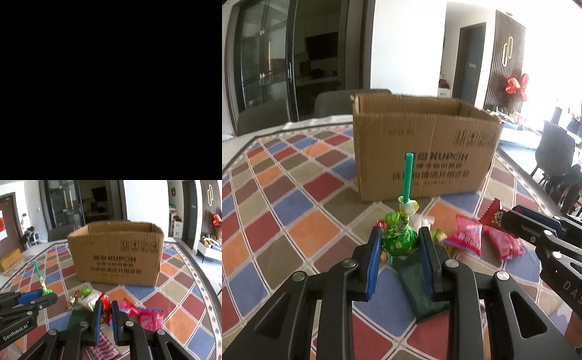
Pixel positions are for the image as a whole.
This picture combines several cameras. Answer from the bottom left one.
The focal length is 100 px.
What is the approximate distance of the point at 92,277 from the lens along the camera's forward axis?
0.30 m

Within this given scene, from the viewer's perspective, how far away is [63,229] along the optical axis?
93.4 cm

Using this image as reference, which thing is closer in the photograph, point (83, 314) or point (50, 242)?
point (83, 314)

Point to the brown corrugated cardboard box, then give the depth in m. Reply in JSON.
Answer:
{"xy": [116, 254], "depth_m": 0.234}

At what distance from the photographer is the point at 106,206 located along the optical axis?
3.06 m

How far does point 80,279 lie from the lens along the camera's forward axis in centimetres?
31.6

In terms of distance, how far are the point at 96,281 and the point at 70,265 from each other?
0.19m

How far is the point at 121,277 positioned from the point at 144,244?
10.9 cm

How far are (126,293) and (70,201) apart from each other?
1.86 m

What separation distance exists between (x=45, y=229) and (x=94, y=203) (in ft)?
7.14

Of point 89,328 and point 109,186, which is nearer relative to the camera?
point 89,328

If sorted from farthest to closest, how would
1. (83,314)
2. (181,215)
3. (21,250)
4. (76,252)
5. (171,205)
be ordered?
(171,205)
(181,215)
(21,250)
(76,252)
(83,314)

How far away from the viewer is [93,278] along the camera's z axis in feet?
0.98

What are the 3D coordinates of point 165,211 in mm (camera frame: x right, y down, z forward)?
(749, -813, 1115)

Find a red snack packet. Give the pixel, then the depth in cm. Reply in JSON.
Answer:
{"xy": [105, 308], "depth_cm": 10.9}

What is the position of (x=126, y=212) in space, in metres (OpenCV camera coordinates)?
(0.223, -0.794, 1.267)

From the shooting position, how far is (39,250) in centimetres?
71.9

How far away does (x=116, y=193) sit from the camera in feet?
4.11

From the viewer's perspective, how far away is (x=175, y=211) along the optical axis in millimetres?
2826
